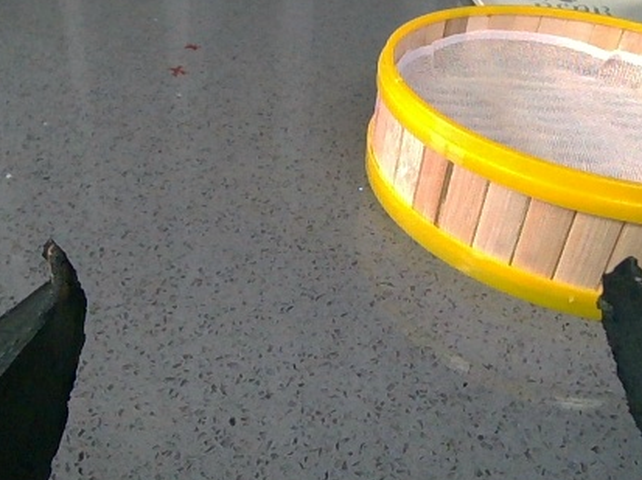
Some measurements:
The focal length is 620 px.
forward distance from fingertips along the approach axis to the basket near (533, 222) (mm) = 128
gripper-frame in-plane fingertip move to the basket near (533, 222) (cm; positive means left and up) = [-9.4, -7.8]
